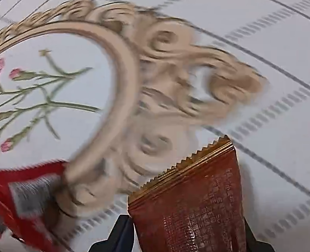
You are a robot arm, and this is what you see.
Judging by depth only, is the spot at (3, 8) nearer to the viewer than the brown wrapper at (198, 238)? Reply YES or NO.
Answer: NO
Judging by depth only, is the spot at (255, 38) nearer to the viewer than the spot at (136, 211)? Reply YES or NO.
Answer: NO
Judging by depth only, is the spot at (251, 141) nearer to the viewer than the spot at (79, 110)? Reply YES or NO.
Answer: YES
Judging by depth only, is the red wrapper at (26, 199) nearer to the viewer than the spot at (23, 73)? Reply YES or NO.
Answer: YES
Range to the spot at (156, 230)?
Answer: 9.5 centimetres
